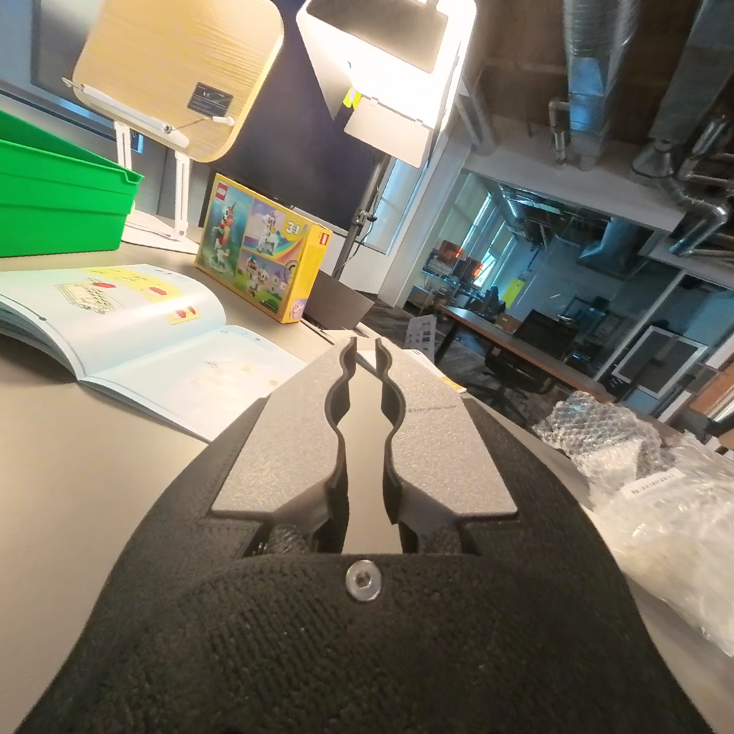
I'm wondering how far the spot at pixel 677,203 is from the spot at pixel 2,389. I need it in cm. 532.0 cm
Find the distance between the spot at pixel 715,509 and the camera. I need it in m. 0.222 m
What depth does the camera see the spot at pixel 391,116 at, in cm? 63.5 cm
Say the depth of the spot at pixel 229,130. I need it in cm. 43.5 cm
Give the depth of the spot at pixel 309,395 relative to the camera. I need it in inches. 3.8 in
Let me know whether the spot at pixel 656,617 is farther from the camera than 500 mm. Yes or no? no
